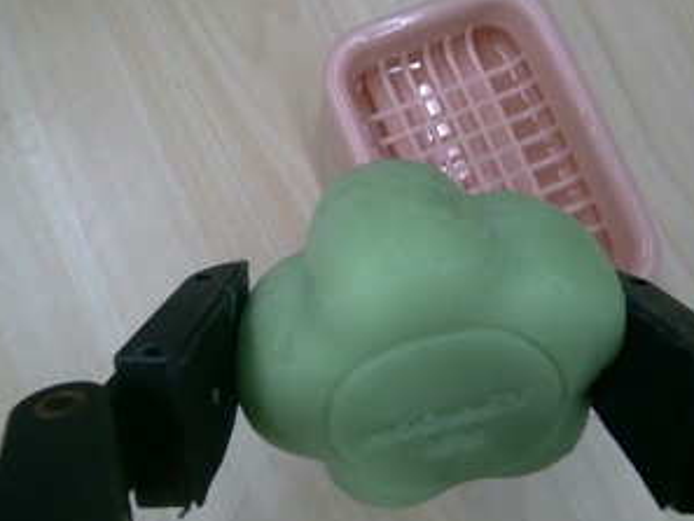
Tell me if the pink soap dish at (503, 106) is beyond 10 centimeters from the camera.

yes

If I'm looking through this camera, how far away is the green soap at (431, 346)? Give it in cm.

6.8 centimeters

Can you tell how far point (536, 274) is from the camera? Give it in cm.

6.9 centimeters

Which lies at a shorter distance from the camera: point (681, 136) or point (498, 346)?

point (498, 346)

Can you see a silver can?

no

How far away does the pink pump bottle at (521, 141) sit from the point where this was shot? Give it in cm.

The camera can't see the pink pump bottle from here.

